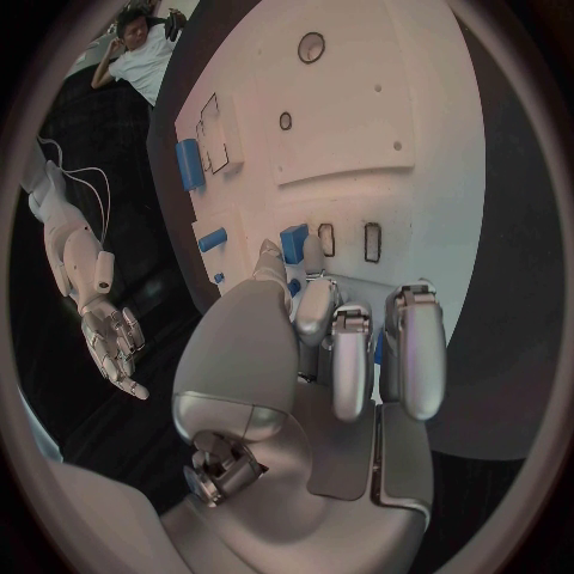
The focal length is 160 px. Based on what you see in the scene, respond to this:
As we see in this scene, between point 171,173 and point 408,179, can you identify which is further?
point 171,173

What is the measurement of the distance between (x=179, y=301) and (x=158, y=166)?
0.921 meters

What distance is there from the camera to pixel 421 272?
0.096 meters

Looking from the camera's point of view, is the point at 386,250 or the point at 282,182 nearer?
the point at 386,250

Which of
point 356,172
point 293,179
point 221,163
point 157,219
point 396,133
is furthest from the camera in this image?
point 157,219

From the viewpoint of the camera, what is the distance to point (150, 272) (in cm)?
83.7

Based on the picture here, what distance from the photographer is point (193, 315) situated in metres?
1.153

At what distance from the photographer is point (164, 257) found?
2.896 feet

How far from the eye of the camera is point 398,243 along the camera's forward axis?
3.75 inches

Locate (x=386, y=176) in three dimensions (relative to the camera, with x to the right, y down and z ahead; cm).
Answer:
(6.4, -5.8, 8.7)

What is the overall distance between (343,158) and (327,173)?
1.6 cm

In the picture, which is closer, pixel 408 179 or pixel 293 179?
pixel 408 179

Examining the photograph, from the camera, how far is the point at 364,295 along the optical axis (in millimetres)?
137

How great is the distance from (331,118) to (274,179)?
0.215 ft

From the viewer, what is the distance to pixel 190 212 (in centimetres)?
28.9

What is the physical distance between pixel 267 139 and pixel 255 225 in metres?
0.082

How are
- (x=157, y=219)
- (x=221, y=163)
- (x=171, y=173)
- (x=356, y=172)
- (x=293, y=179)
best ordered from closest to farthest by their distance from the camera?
(x=356, y=172), (x=293, y=179), (x=221, y=163), (x=171, y=173), (x=157, y=219)

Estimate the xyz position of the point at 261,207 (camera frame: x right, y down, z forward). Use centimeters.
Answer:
(-3.0, -6.9, 16.8)

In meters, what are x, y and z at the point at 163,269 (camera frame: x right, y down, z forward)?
(-0.838, -0.096, 0.900)

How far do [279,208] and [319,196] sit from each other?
41 mm

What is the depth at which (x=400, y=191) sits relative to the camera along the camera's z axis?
0.281 ft

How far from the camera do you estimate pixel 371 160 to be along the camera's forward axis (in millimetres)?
83

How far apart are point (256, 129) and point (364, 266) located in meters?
0.140
